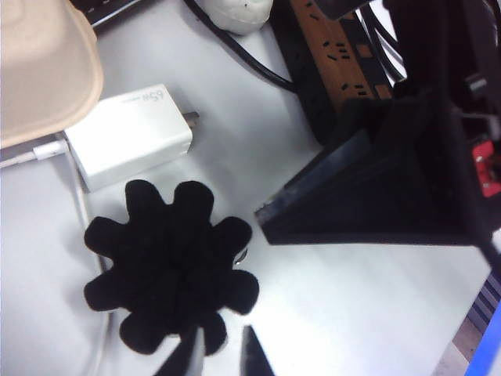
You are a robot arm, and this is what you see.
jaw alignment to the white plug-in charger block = Left by 6.4 cm, up by 0.6 cm.
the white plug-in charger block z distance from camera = 21.3 cm.
